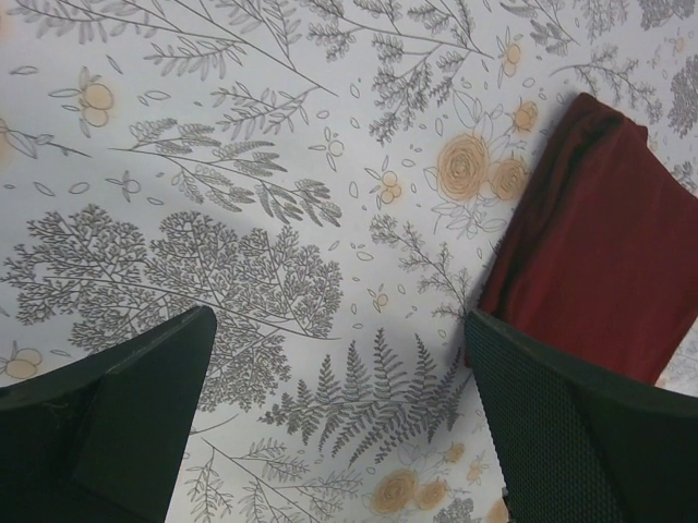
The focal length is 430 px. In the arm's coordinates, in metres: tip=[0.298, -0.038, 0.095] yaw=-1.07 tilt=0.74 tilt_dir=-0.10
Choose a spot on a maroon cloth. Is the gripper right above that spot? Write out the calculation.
Maroon cloth: at (594, 275)
Spot straight below the gripper: (265, 260)
Error right in the picture ≈ 0.238 m
Error up in the picture ≈ -0.033 m
Picture right, in the arm's axes = (cos(yaw), sin(yaw)) = (cos(-1.07), sin(-1.07)) = (0.480, -0.877)
Picture up, in the arm's axes = (-sin(yaw), cos(yaw)) = (0.877, 0.480)
Move = error right × picture right + error up × picture up = 0.238 × (0.480, -0.877) + (-0.033) × (0.877, 0.480) = (0.085, -0.225) m
Target = tip + move = (0.298, -0.038) + (0.085, -0.225) = (0.383, -0.263) m
Distance to move = √(0.085² + (-0.225)²) = 0.241 m
Lined up (within 0.02 m)? 0.241 ≥ 0.02, so no
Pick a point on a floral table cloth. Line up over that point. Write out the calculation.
Floral table cloth: at (307, 168)
Spot straight below the gripper: (265, 260)
Error right in the picture ≈ 0.023 m
Error up in the picture ≈ 0.046 m
Picture right, in the arm's axes = (cos(yaw), sin(yaw)) = (cos(-1.07), sin(-1.07)) = (0.480, -0.877)
Picture up, in the arm's axes = (-sin(yaw), cos(yaw)) = (0.877, 0.480)
Move = error right × picture right + error up × picture up = 0.023 × (0.480, -0.877) + 0.046 × (0.877, 0.480) = (0.051, 0.002) m
Target = tip + move = (0.298, -0.038) + (0.051, 0.002) = (0.349, -0.036) m
Distance to move = √(0.051² + 0.002²) = 0.051 m
Lined up to begin with (within 0.02 m)? 0.051 ≥ 0.02, so no
